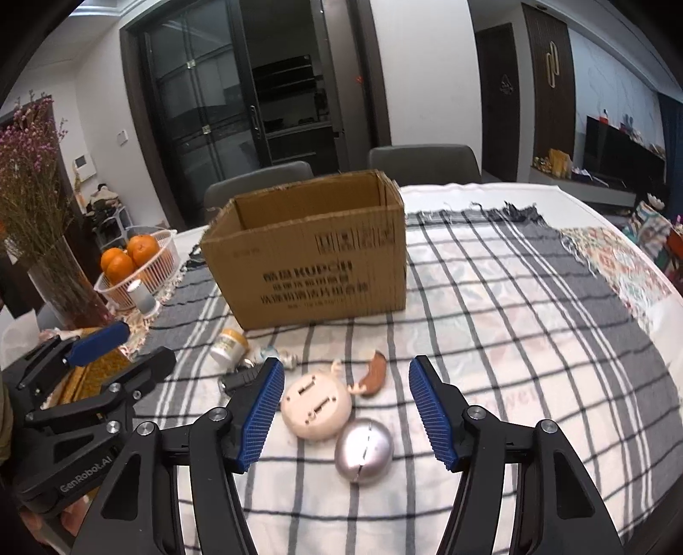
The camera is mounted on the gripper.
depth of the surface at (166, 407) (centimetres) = 27
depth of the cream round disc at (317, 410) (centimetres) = 22
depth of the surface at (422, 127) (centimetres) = 124
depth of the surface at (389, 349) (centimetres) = 30
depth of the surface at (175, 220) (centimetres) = 156
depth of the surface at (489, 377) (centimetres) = 25
